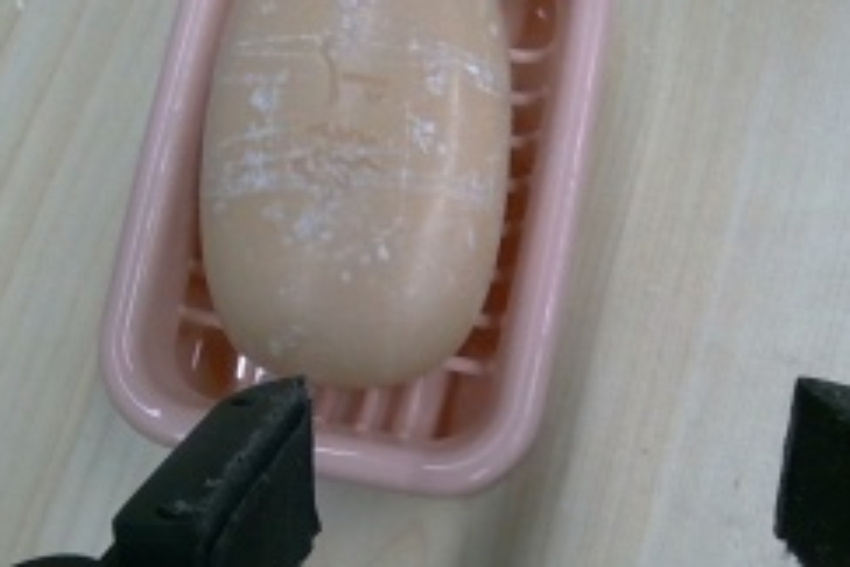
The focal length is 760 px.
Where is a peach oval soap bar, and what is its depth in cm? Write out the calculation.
Position in the image: (355, 120)
Edge pixels: (204, 173), (505, 173)
Apparent size = 505 - 204 = 301 px
Real size: about 5.5 cm
Depth = focal length * real size / apparent size = 760 * 5.5 / 301 = 13.9 cm
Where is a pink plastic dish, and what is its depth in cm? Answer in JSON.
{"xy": [407, 425], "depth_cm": 15.5}
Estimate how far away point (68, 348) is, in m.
0.176
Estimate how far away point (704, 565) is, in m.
0.167
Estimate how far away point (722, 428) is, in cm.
17.0
